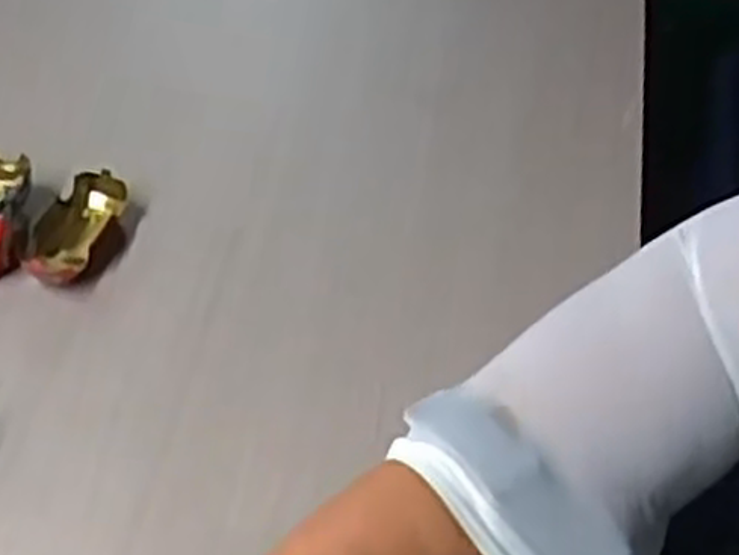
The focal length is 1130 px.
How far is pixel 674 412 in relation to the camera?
0.390 meters

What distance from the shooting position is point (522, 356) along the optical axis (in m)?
0.401

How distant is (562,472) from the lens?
0.373 metres

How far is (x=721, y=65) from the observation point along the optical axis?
1.073 m

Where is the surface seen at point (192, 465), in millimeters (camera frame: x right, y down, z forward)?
(-70, 74, 445)

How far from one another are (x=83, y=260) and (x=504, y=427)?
22.5cm

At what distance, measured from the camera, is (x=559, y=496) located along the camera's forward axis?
0.370m

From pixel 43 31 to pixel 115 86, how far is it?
0.050 meters

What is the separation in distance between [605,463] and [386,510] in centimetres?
8.1

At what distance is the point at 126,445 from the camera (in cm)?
44.9

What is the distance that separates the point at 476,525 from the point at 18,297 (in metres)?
0.245

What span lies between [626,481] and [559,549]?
0.120ft

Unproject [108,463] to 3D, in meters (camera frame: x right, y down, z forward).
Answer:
(-0.104, 0.074, 0.447)

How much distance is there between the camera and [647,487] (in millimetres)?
392

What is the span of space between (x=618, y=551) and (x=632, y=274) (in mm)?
105

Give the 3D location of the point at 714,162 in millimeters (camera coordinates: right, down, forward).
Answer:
(342, -113, 1129)

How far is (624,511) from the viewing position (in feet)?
1.270

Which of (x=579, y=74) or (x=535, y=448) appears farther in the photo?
(x=579, y=74)

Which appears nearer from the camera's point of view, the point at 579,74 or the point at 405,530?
the point at 405,530

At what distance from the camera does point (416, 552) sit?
0.349 metres

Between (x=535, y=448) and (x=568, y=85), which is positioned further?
(x=568, y=85)
